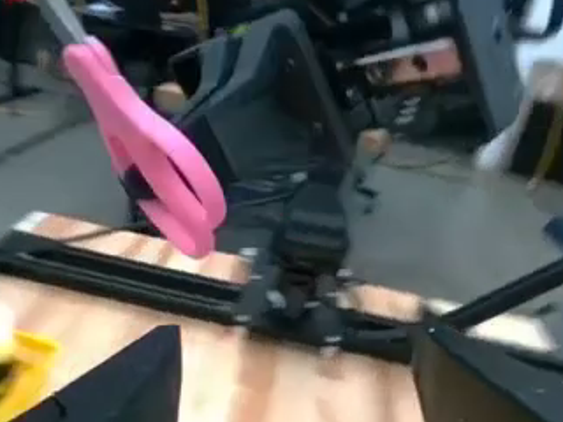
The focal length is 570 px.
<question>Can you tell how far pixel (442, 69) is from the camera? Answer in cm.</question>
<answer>Around 17.7 centimeters.</answer>
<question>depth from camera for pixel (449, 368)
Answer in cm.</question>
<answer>Around 9.1 centimeters.</answer>
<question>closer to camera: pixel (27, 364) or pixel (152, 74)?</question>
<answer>Pixel (27, 364).</answer>
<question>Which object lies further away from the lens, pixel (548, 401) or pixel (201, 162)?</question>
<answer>Pixel (201, 162).</answer>
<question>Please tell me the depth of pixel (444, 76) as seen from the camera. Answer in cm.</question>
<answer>Around 18.0 centimeters.</answer>
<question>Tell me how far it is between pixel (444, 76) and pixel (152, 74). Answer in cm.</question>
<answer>Around 462.7 centimeters.</answer>
